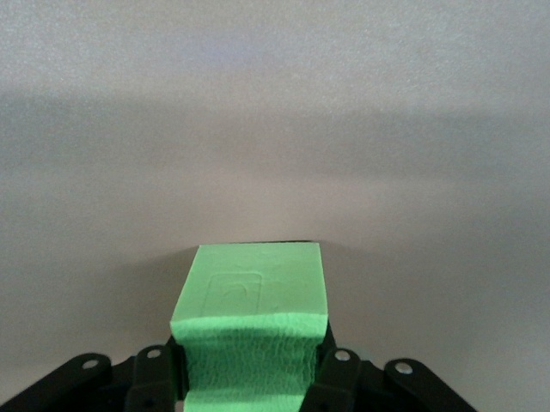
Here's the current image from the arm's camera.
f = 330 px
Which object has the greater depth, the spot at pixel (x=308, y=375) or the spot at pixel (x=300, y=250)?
the spot at pixel (x=300, y=250)
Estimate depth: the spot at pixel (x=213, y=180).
15.7 cm
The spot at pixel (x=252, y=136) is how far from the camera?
15.2 cm
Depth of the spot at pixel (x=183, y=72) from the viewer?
14.0 cm
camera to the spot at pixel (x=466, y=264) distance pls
18.8 cm
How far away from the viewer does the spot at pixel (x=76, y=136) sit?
14.4 cm
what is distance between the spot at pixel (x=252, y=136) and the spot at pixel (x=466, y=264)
14.0 cm
